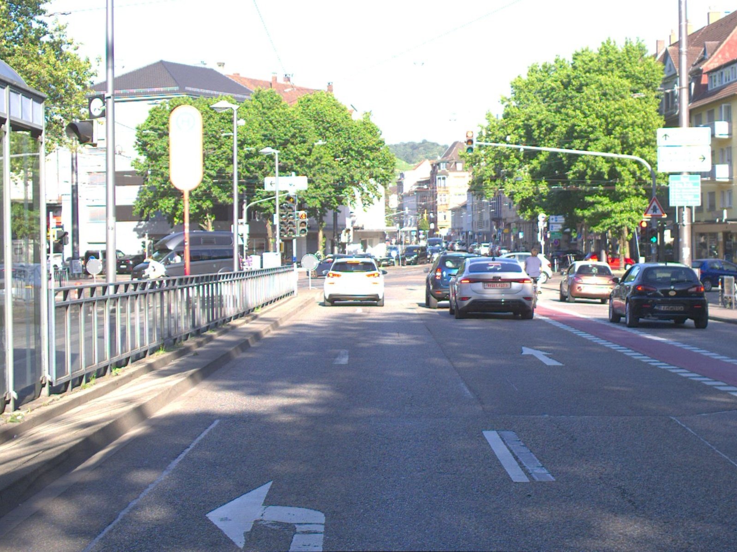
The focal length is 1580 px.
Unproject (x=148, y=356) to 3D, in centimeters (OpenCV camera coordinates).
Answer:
(-276, 100, 1980)

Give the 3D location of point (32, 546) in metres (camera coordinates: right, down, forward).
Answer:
(-1.77, 1.42, 8.32)

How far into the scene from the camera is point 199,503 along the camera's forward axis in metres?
9.71

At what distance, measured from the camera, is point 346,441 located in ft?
43.1

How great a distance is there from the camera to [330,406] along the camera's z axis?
16039 mm

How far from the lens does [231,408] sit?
52.1 feet

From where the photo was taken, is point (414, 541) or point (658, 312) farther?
point (658, 312)

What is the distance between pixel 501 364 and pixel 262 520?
13.7m

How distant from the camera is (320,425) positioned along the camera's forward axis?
564 inches

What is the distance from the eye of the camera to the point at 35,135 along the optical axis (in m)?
13.8

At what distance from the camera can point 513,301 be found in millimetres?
37150

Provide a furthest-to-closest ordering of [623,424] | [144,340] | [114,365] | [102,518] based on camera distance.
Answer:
1. [144,340]
2. [114,365]
3. [623,424]
4. [102,518]

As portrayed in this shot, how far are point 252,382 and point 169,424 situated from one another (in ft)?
15.7

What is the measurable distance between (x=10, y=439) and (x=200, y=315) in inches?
497

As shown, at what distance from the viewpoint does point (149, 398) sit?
1543 cm

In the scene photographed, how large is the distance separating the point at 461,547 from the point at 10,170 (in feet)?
18.8

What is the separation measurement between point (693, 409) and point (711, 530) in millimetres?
7097

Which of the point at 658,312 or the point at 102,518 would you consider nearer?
the point at 102,518

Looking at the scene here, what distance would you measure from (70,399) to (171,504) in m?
4.53

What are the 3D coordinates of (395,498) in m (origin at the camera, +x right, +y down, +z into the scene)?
(0.17, 1.40, 10.00)

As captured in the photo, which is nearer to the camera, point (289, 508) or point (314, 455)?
point (289, 508)

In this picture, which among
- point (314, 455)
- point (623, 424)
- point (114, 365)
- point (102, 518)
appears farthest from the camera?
point (114, 365)

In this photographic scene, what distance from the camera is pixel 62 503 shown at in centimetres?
973
